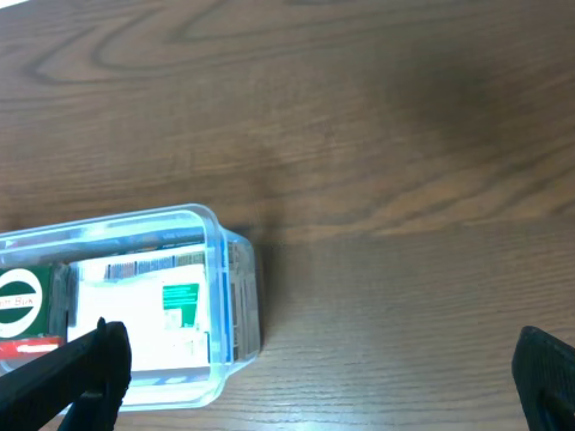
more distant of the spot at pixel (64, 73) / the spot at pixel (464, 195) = spot at pixel (64, 73)
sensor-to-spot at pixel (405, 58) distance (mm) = 349
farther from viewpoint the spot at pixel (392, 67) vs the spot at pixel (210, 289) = spot at pixel (392, 67)
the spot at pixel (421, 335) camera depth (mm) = 303
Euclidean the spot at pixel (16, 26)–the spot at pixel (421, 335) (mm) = 593
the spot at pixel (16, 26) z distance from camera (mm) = 512
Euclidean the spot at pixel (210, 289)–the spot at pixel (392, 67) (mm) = 252
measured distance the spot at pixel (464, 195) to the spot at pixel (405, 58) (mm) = 140
